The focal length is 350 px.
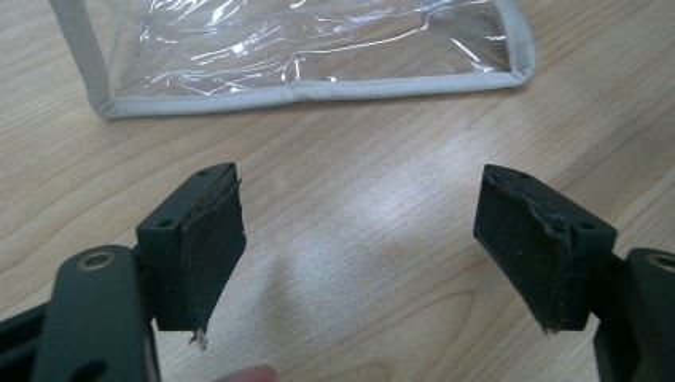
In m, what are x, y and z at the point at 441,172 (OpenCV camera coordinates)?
(0.046, -0.008, 0.153)

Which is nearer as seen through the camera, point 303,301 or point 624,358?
point 624,358

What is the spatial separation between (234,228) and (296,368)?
5.6cm

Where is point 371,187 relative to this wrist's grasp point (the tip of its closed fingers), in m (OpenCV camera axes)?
(0.010, 0.003, 0.043)

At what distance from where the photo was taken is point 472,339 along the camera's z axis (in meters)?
0.123

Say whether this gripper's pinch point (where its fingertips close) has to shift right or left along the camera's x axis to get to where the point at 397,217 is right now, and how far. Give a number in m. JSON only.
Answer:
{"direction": "right", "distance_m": 0.020}

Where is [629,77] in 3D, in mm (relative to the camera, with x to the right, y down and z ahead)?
(146, -57, 172)

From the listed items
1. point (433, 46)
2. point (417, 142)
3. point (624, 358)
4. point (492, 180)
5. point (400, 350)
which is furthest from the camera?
point (433, 46)

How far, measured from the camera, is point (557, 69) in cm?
17.6

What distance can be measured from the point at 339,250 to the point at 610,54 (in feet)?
0.573

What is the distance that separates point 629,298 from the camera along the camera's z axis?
0.205ft

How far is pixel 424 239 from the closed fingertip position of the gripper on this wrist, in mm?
50

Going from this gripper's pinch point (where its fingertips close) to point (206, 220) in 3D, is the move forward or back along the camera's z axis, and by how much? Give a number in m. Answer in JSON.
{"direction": "back", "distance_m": 0.025}

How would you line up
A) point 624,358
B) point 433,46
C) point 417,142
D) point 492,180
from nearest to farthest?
point 624,358
point 492,180
point 417,142
point 433,46

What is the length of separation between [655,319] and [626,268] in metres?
0.015

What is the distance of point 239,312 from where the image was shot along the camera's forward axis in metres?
0.130

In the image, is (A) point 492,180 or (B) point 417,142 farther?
(B) point 417,142

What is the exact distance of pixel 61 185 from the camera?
0.156 metres

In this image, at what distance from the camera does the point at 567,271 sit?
73mm

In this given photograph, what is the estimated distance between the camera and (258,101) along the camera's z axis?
0.166 m

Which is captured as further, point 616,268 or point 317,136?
point 317,136

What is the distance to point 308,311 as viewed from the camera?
0.129 m

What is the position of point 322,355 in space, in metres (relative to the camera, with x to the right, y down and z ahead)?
(-0.005, 0.058, 0.122)

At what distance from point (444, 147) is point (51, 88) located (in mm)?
205

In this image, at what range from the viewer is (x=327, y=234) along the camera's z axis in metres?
0.142

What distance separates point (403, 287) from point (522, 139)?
0.294 ft

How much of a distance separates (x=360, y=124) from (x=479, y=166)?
57mm
